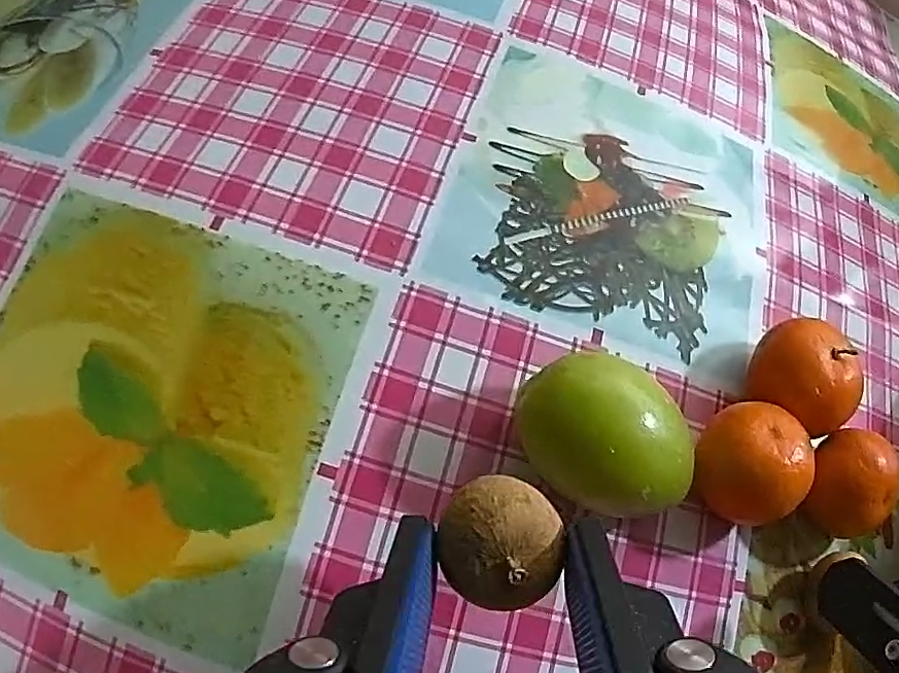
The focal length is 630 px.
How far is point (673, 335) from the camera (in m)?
0.206
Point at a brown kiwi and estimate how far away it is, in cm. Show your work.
Location: (502, 527)
Endpoints: (500, 474), (500, 609)
Size in the image = 609 - 474 = 135 px
True size ≈ 2.6 cm
Depth = focal length × true size / size in the image = 630 × 2.6 / 135 = 12.1 cm
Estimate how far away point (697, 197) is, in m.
0.231
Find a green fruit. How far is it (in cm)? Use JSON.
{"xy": [604, 434], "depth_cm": 15.1}
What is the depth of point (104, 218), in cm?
17.1
